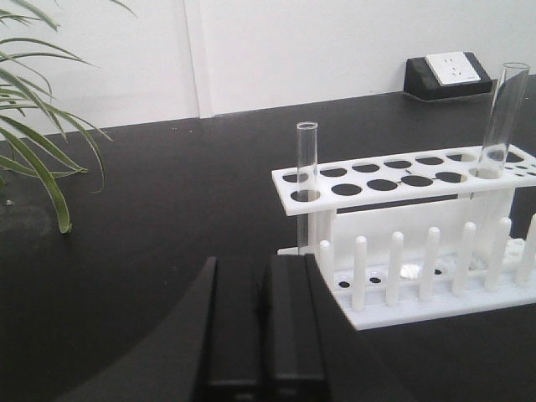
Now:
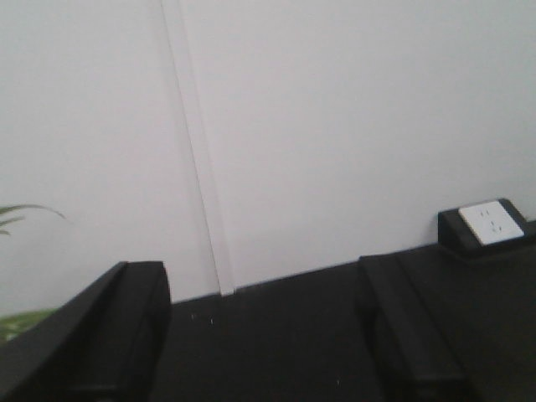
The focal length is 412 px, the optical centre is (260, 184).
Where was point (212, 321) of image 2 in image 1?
[191, 131]
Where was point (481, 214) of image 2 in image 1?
[445, 61]
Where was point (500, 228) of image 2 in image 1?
[460, 73]
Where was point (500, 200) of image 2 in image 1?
[464, 52]
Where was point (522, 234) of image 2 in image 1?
[478, 79]
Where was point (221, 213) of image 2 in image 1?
[203, 35]
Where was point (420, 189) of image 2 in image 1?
[392, 33]
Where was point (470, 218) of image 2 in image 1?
[434, 63]
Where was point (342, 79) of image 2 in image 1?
out of view
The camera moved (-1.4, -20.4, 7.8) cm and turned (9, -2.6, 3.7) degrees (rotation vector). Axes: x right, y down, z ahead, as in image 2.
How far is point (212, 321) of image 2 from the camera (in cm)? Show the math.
Same point in image 1: (191, 131)
Lens distortion: small
Corrected for the turn = (191, 131) rotated by (-9, 2.6, -3.7) degrees = (209, 200)
Shift in y = 200 − 321 = -121 px
Pixels from centre = 200 − 184 = 16 px
Depth = (focal length × move down − pixels from centre × move ahead) ÷ shift = (412 × (-20.4) − 16 × 7.8) ÷ (-121) = (-8404.8 − 124.8) ÷ (-121) = -8529.6 ÷ (-121) = 70.5 cm
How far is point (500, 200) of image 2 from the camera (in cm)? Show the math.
Same point in image 1: (464, 52)
Lens distortion: small
Corrected for the turn = (464, 52) rotated by (-9, 2.6, -3.7) degrees = (472, 105)
Shift in y = 105 − 200 = -95 px
Pixels from centre = 105 − 184 = -79 px
Depth = (focal length × move down − pixels from centre × move ahead) ÷ shift = (412 × (-20.4) − (-79) × 7.8) ÷ (-95) = (-8404.8 − (-616.2)) ÷ (-95) = -7788.6 ÷ (-95) = 82.0 cm
